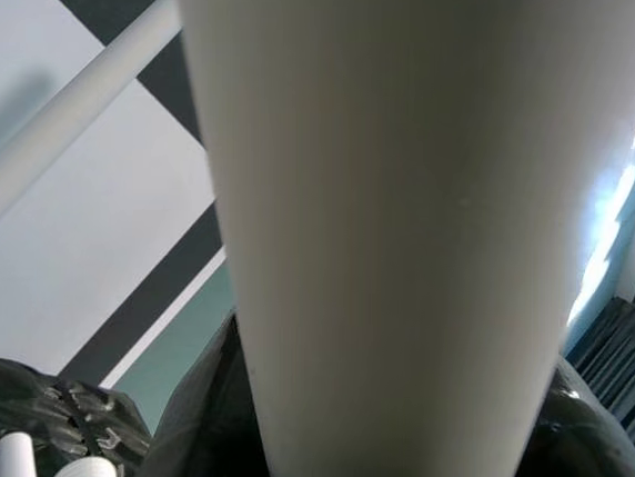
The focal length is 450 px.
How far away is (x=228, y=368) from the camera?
6.4 cm

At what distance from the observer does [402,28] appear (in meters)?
0.038

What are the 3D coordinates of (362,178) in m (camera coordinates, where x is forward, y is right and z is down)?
(0.043, 0.004, -0.006)

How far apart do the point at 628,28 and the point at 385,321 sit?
36 millimetres

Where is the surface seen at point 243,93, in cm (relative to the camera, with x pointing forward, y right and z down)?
(4.4, -0.7, -1.4)

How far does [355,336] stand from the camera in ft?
0.166

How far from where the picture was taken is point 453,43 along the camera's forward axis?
3.9cm

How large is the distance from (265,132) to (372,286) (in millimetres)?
19

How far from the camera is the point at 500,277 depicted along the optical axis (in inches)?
1.88

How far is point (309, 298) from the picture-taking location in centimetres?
5.0

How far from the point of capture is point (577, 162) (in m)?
0.045

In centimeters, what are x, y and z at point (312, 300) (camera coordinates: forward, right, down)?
(5.0, -0.1, 0.7)

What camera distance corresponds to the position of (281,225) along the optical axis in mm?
48

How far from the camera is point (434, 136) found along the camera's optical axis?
0.041 metres

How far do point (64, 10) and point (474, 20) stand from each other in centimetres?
44.2

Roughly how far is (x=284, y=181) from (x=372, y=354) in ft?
0.072
